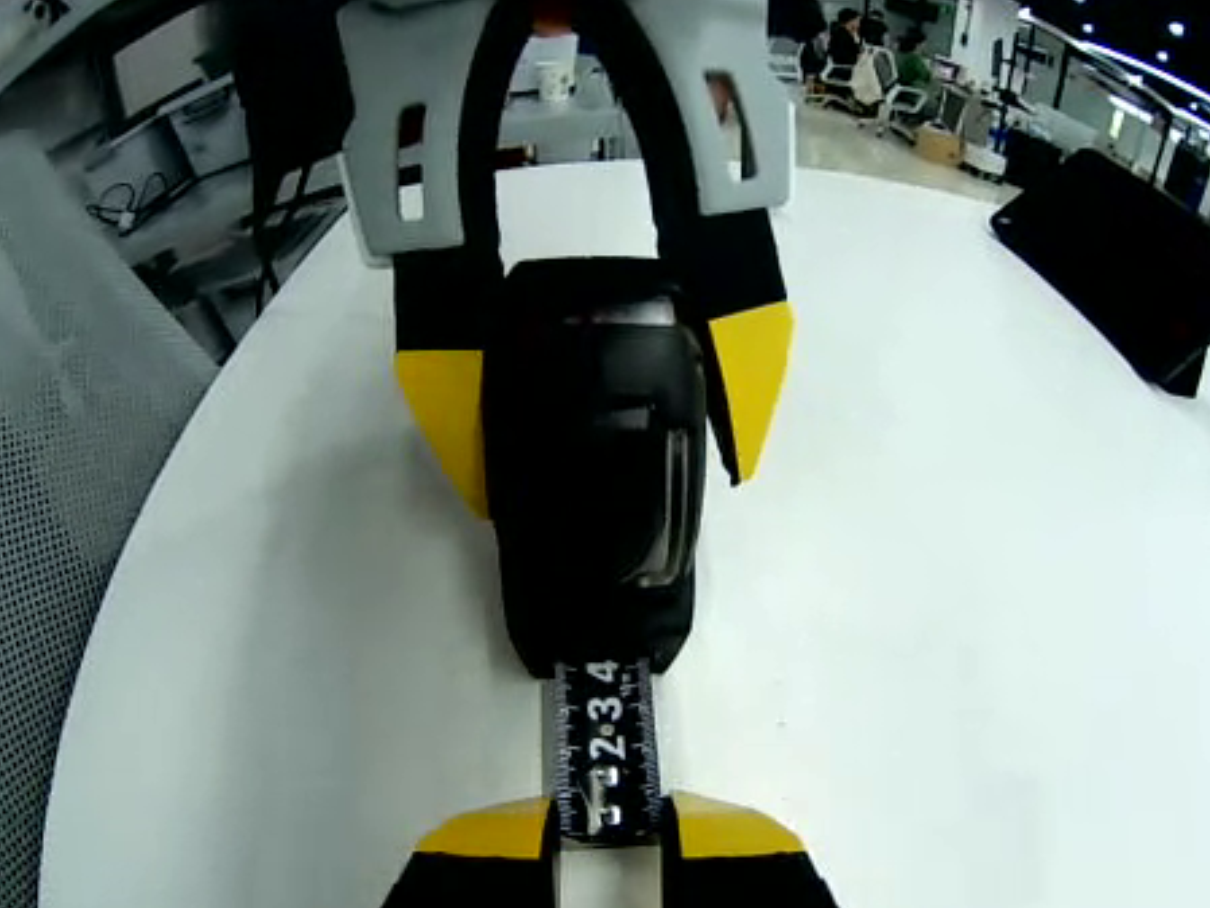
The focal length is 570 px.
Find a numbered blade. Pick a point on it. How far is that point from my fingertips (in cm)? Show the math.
Where the fingertips would meet: pixel (609, 794), depth: about 12.5 cm
Numbered blade: pixel (605, 739), depth: about 12.4 cm
Forward = object depth - fingertip depth = 12.4 - 12.5 = -0.1 cm
Right of the fingertips: about -0.1 cm
Down from the fingertips: about -1.5 cm
Straight-line distance = sqrt(forward^2 + right^2 + down^2) = sqrt((-0.1)^2 + (-0.1)^2 + (-1.5)^2) = 1.5 cm
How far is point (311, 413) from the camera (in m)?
0.222
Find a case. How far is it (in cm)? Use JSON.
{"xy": [599, 478], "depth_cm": 10.4}
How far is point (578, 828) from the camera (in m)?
0.112
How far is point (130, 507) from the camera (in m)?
0.209
